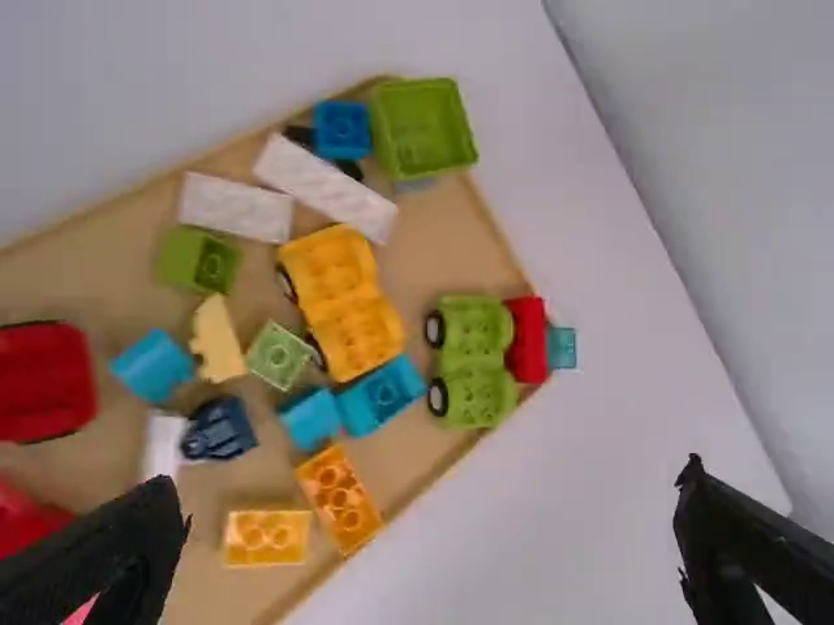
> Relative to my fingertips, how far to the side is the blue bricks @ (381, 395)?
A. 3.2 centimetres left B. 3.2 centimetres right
A
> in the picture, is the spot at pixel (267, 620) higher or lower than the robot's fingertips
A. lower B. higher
A
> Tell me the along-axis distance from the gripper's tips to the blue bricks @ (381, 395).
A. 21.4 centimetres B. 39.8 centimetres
A
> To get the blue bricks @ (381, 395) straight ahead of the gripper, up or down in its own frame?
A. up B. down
B
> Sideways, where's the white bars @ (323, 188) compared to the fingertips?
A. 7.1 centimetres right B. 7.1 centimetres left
B
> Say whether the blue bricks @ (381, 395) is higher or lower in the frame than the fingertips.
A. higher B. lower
A
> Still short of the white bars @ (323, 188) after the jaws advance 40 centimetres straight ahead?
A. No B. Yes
A
